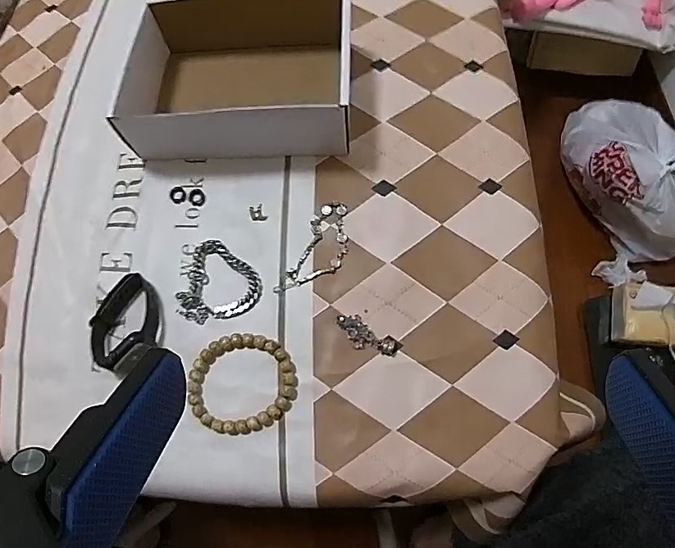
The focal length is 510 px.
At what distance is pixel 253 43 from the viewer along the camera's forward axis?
0.425 metres

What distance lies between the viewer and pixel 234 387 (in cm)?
35.5

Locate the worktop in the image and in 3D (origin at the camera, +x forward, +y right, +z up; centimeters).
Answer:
[449, 176], at (38.8, 8.8, 7.7)

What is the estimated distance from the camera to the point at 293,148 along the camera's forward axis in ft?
1.270

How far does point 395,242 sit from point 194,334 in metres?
0.166

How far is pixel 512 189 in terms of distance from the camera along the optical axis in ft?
1.249

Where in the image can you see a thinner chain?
[316, 245]

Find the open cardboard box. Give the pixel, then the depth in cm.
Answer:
(244, 78), 42.1 cm

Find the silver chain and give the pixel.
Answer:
(222, 280)

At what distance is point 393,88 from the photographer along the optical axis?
0.413 metres

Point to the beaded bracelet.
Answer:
[245,387]

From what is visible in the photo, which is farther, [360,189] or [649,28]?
[649,28]

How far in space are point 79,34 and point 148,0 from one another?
87 millimetres

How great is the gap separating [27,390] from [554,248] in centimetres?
79.8

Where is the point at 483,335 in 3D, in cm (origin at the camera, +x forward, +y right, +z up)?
(35.4, 10.4, -4.6)

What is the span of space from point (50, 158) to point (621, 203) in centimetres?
76.8

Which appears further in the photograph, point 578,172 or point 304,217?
point 578,172

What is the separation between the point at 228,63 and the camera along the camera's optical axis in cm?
42.7

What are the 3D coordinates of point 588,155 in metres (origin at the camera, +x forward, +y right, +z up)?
(0.740, 0.411, 0.189)

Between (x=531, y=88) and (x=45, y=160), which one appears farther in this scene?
(x=531, y=88)

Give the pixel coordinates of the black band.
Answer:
(126, 320)

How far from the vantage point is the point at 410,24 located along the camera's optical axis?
431 millimetres

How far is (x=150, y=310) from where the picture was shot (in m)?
0.360
